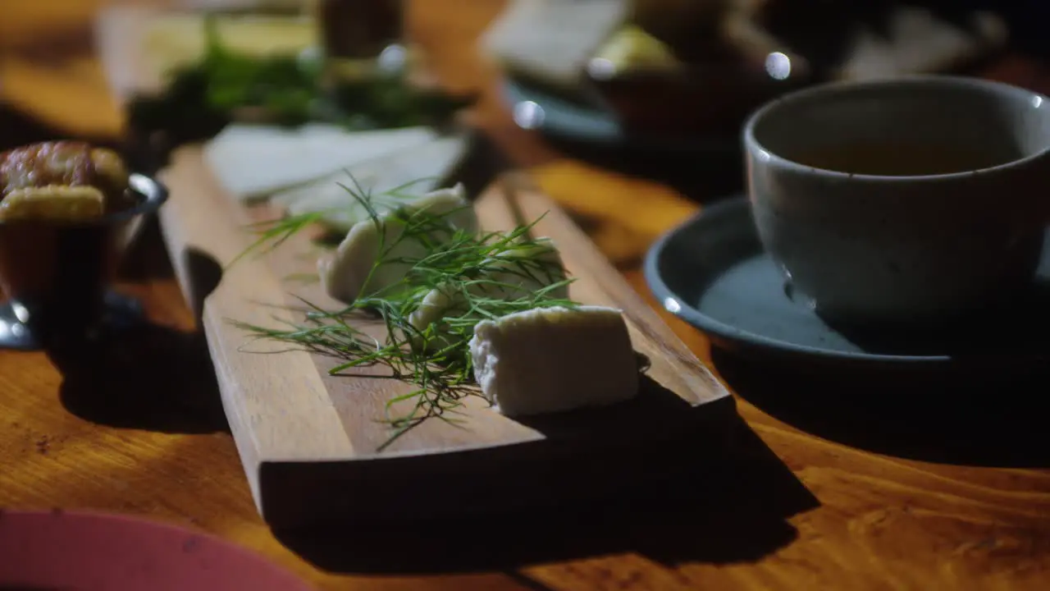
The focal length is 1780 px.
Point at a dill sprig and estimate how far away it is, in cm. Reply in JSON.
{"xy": [423, 305], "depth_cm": 50.2}
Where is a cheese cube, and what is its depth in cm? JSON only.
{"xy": [554, 359], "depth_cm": 46.2}
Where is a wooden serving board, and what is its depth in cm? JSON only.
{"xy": [344, 412], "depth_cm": 47.6}
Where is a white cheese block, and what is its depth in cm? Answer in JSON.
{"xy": [296, 153], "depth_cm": 68.7}
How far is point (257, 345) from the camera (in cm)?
51.9
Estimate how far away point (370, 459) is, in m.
0.45
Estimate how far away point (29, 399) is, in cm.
53.2
